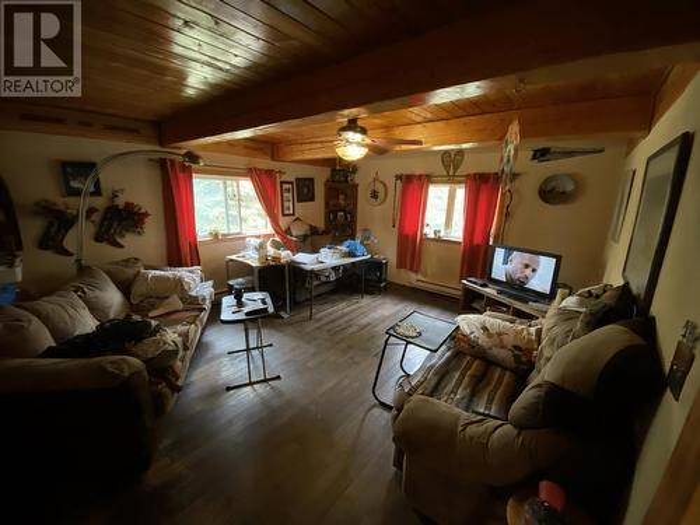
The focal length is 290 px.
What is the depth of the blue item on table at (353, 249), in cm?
427.3
